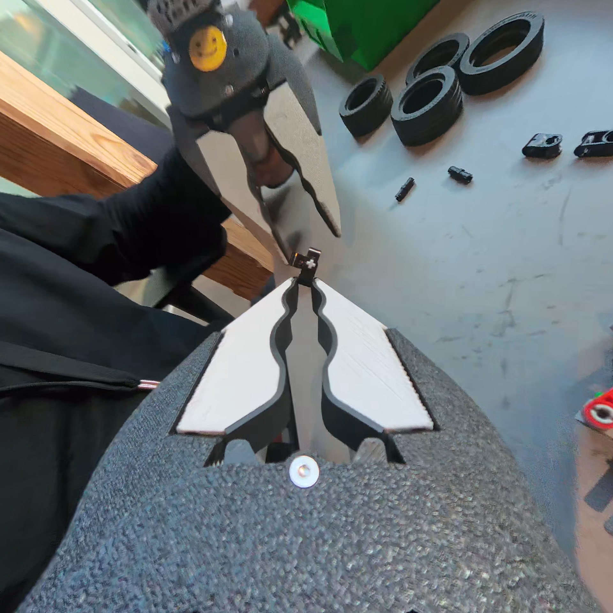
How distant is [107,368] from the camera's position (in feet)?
0.736

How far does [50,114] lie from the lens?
1.805 feet

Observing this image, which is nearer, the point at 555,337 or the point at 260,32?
the point at 555,337

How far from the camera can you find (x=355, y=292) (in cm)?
18.0

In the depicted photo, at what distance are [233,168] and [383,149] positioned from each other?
0.126m

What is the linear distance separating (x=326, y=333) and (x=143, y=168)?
857mm

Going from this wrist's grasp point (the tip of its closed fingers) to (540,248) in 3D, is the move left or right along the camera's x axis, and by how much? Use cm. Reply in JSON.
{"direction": "right", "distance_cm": 11.1}

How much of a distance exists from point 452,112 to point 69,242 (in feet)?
1.307

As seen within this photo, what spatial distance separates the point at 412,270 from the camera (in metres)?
0.159

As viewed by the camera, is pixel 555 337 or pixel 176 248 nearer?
pixel 555 337

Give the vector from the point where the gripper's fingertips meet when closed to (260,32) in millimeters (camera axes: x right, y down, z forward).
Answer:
(-28, -157, 8)

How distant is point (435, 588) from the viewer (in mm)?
38

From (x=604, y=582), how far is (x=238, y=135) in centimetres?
27.5

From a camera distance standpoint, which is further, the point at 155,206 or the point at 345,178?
the point at 155,206

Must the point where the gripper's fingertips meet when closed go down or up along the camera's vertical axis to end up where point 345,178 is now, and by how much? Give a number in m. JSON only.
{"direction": "up", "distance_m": 0.101}

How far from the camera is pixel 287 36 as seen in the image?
1.422 feet

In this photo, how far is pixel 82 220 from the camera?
1.020 ft

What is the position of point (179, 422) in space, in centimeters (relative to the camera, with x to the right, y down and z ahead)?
(-3.2, 2.9, 6.4)

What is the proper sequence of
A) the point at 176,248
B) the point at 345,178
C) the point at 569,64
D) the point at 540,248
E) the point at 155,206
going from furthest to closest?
the point at 176,248, the point at 155,206, the point at 345,178, the point at 569,64, the point at 540,248

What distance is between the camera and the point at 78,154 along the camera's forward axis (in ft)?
1.860

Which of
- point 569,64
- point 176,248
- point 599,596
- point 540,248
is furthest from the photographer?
point 176,248

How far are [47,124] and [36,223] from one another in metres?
0.446

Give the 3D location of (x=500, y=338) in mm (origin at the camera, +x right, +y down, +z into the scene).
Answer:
(90, 15, 119)

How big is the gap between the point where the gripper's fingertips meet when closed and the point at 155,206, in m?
0.274

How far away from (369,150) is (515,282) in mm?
166

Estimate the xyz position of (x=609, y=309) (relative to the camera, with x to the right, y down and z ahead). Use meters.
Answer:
(0.118, 0.001, 0.100)

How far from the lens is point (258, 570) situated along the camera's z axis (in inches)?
1.56
